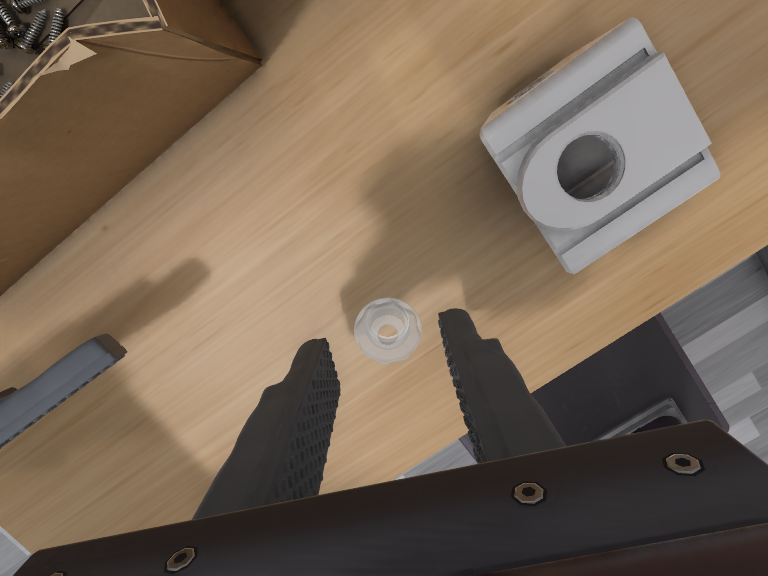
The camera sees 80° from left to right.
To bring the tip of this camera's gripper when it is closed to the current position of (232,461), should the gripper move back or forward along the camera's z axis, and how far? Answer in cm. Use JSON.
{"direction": "back", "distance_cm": 7.5}

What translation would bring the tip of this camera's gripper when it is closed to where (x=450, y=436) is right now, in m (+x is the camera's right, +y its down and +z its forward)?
(0.032, 0.050, 0.050)

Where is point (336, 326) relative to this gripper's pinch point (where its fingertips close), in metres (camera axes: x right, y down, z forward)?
(-0.024, -0.007, 0.035)

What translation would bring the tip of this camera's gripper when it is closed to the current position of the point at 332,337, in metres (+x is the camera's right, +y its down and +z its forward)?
(-0.026, -0.002, 0.037)

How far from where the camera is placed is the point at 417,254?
0.211 m

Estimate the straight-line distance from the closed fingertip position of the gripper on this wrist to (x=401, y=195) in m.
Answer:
0.070

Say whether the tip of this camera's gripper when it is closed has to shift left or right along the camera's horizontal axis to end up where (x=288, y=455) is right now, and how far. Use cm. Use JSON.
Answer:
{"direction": "left", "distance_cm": 2.5}

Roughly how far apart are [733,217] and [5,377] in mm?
352

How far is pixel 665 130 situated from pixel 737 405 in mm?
1197

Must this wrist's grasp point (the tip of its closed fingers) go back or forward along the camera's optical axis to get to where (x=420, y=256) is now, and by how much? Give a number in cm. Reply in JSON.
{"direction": "forward", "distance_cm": 2.7}

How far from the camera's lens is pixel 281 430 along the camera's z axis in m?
0.119

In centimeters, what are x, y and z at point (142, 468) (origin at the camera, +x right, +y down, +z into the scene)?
(-12.6, 9.4, 23.9)

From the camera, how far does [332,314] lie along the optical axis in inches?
8.58

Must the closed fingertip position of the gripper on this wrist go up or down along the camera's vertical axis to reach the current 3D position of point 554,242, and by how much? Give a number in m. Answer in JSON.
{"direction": "up", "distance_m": 0.040}

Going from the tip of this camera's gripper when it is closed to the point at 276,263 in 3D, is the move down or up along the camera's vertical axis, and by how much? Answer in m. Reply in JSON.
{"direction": "up", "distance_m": 0.037}

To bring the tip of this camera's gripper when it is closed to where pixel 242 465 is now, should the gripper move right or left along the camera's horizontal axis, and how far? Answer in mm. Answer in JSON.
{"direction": "left", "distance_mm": 34}

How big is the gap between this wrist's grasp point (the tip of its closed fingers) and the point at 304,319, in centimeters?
5.4

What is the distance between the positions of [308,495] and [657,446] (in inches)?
3.36

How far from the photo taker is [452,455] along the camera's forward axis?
107.9 centimetres

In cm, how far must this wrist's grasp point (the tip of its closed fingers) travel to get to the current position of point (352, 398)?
5.6
